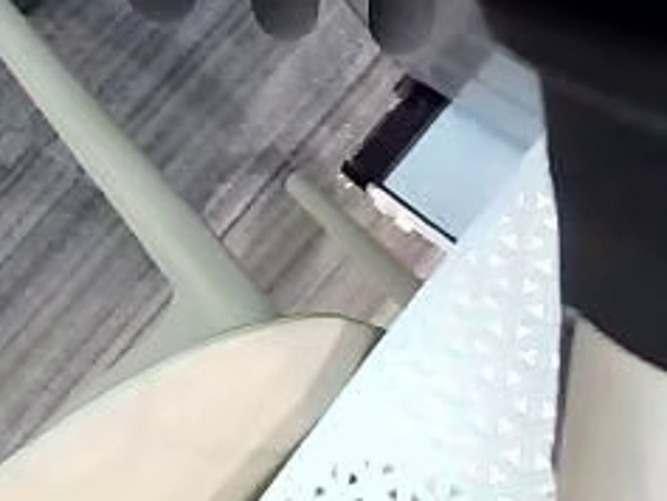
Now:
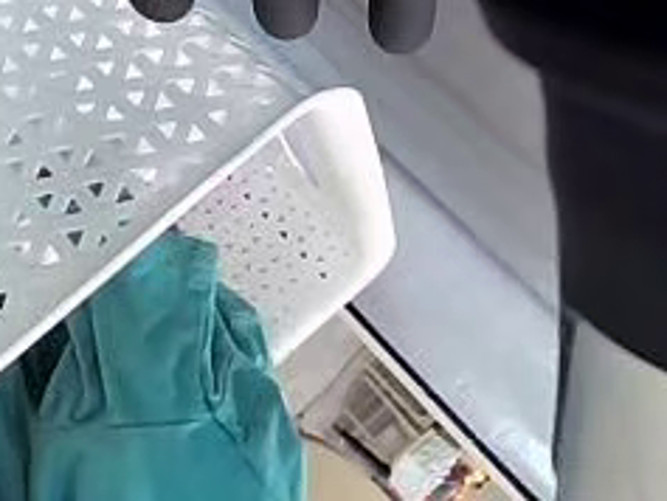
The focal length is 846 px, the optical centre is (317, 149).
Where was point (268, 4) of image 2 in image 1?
on the gripper
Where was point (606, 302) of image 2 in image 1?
on the gripper
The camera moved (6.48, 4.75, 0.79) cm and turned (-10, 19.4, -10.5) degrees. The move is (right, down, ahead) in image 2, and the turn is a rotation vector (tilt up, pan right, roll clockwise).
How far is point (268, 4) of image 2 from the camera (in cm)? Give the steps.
In image 1: it moves with the camera, so can't triangulate
Depth ~ 17.1 cm
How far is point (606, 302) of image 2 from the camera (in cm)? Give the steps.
In image 1: it moves with the camera, so can't triangulate
Depth ~ 6.4 cm
